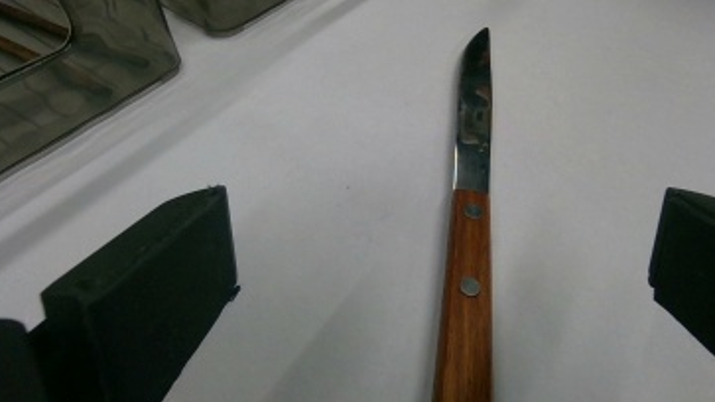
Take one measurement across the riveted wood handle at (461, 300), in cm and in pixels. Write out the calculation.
Actual span ≈ 1.4 cm
Edges: (444, 300), (491, 300)
Span in the image = 491 - 444 = 47 px
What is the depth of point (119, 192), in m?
0.148
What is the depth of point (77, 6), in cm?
14.1
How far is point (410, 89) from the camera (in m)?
0.194
